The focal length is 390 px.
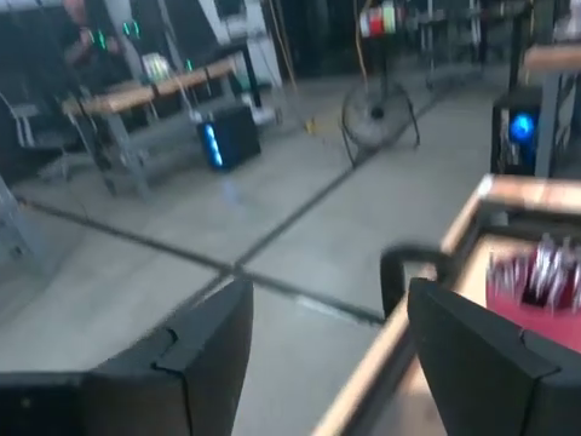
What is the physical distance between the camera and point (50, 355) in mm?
1843

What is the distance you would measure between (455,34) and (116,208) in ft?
11.951

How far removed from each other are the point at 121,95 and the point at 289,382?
8.175 feet

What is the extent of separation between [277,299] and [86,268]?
4.587 ft

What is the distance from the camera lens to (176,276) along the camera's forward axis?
2.201 meters

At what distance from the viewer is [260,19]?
4316mm

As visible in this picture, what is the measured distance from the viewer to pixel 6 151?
4.053 m

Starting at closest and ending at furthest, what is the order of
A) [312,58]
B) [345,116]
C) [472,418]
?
[472,418] < [345,116] < [312,58]

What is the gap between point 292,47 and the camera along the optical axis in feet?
16.554

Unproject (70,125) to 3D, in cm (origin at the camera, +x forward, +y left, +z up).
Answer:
(400.8, 221.0, 93.3)

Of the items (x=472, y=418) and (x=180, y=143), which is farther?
(x=180, y=143)

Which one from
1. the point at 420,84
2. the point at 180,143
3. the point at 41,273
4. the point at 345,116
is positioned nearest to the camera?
the point at 41,273

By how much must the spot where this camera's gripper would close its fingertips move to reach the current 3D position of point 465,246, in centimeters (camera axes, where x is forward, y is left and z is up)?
(40.1, -21.8, -1.8)

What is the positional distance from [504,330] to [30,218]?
415.3cm

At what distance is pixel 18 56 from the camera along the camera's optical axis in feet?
12.638

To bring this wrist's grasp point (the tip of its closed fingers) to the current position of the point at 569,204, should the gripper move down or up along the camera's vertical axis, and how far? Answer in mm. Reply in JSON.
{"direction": "up", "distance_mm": 40}

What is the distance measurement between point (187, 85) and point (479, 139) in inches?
93.40

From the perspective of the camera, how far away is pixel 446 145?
303.6cm

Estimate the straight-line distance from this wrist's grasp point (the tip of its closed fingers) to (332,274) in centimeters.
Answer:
184.6

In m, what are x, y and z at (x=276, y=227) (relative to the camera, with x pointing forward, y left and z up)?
(2.470, 0.084, -0.057)

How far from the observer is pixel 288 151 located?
3630mm

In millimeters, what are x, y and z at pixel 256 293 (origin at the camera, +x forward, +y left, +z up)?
(1928, 167, -371)

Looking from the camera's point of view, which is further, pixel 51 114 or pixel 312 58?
pixel 312 58

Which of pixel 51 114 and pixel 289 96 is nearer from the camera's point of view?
pixel 51 114

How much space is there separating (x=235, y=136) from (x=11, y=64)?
7.747 feet

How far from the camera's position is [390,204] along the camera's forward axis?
7.922 ft

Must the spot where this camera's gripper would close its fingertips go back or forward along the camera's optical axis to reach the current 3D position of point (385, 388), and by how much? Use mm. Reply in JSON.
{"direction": "forward", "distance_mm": 244}
